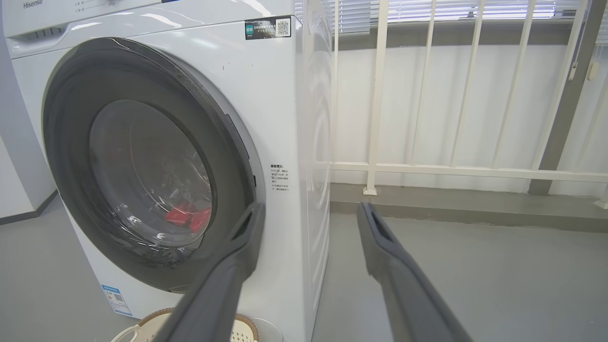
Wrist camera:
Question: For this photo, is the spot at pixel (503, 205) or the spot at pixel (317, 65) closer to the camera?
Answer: the spot at pixel (317, 65)

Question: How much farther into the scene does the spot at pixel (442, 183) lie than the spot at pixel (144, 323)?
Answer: 72.3 cm

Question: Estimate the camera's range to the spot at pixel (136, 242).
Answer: 49.2 cm

